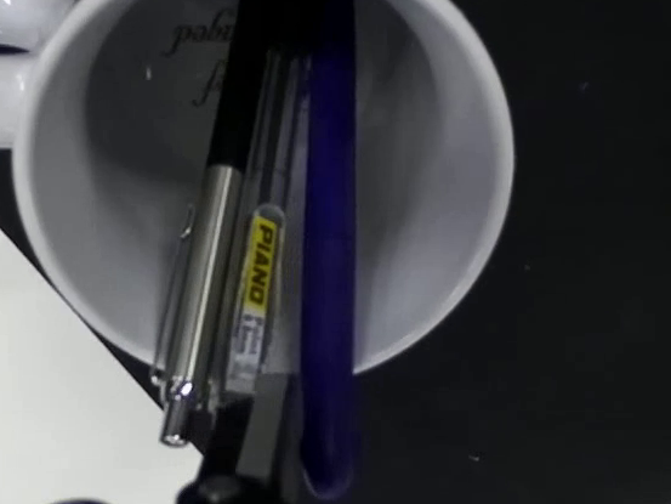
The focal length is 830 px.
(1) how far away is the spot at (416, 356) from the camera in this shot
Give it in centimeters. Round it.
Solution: Roughly 29 centimeters.
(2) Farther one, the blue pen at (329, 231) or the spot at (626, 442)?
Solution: The spot at (626, 442).
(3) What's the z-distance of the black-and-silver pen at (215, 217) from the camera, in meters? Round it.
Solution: Roughly 0.17 meters.
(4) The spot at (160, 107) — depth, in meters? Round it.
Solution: Roughly 0.24 meters.
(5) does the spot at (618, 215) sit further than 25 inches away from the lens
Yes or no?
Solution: No.
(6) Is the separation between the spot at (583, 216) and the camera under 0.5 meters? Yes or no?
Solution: Yes.
